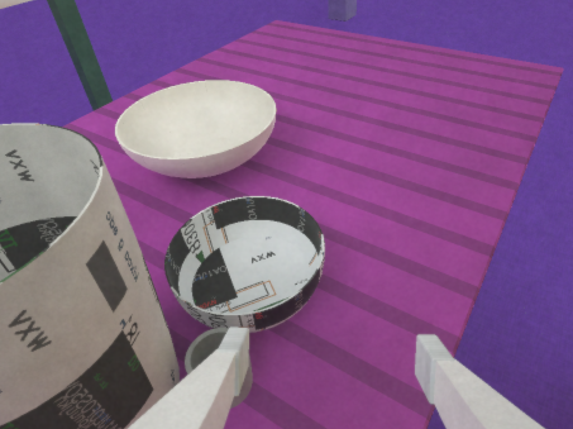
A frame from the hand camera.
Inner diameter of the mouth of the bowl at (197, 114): 164 mm
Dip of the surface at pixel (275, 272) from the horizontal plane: 0°
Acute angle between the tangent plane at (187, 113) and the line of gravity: 43°
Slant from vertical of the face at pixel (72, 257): 0°
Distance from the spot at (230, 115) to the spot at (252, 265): 231 mm
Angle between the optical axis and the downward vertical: 48°
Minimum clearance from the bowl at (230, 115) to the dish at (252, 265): 50 mm
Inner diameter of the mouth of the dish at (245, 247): 118 mm
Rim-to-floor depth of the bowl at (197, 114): 53 mm
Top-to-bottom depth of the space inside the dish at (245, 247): 37 mm
